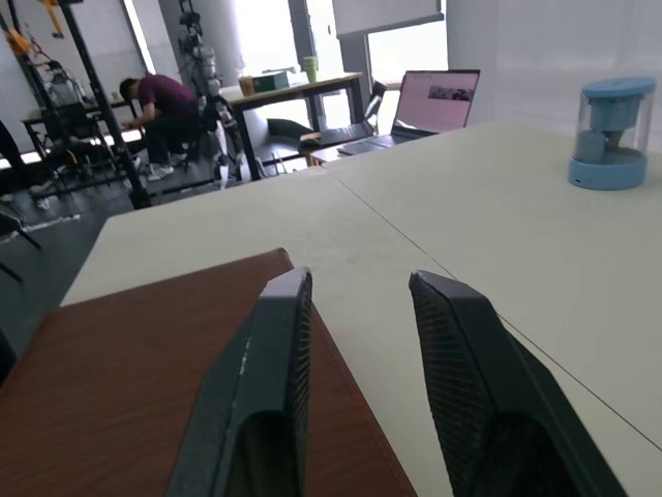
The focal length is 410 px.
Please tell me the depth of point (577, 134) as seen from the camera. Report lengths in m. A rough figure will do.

About 0.49 metres

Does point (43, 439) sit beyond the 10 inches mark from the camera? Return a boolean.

False

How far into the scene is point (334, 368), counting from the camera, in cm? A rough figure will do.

About 20 centimetres

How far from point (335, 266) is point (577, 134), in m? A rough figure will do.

About 0.35 metres

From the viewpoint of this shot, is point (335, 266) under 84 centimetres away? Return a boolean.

True

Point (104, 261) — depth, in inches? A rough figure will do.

About 22 inches

